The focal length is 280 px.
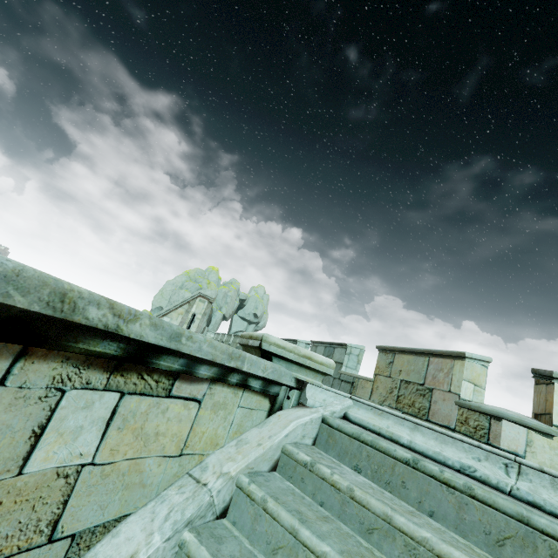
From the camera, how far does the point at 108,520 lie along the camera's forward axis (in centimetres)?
179

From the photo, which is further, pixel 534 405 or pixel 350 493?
pixel 534 405

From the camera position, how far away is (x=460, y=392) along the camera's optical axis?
4746 mm

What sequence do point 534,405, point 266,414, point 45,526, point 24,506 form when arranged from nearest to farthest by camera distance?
point 24,506 → point 45,526 → point 266,414 → point 534,405

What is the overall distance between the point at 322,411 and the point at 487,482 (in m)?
1.34

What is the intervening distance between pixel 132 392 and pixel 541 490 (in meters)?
2.71

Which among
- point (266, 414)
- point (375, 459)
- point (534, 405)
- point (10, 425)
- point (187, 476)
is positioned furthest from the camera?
point (534, 405)

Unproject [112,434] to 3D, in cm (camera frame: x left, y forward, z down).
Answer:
(103, 172, 96)

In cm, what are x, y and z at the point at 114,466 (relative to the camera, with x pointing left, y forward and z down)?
(104, 177, 118)

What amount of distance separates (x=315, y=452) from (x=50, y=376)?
216cm

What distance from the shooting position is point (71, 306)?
1.24 meters

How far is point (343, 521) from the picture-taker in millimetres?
1924

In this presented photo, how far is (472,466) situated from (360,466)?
0.82 m

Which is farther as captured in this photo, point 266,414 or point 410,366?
point 410,366

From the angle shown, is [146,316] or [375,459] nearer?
[146,316]

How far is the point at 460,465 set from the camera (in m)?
2.09

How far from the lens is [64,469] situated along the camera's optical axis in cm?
151

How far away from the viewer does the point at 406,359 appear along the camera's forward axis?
19.9ft

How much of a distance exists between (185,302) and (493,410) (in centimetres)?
1943

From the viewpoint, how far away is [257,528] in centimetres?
188

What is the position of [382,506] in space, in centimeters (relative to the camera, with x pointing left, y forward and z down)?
(-67, 182, 148)

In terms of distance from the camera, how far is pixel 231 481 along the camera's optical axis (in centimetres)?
204

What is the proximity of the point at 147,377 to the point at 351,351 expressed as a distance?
23.6ft
